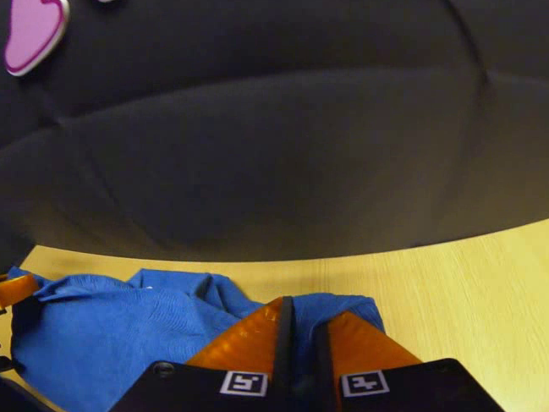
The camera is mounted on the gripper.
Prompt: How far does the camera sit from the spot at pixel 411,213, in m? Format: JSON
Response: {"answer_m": 0.234}

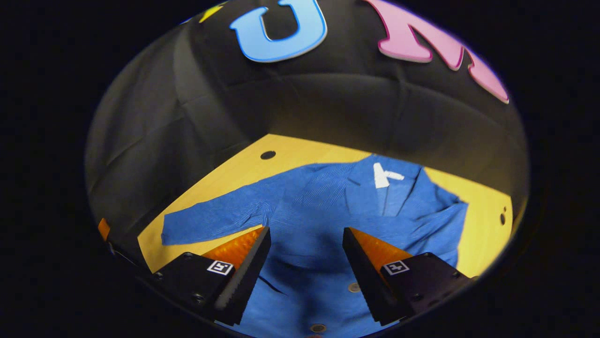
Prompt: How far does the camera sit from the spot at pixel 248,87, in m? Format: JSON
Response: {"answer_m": 0.440}

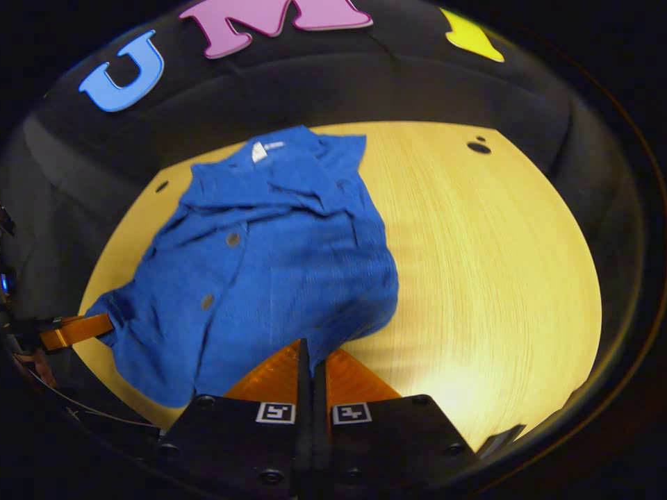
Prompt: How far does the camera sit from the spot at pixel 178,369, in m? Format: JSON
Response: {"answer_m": 0.164}

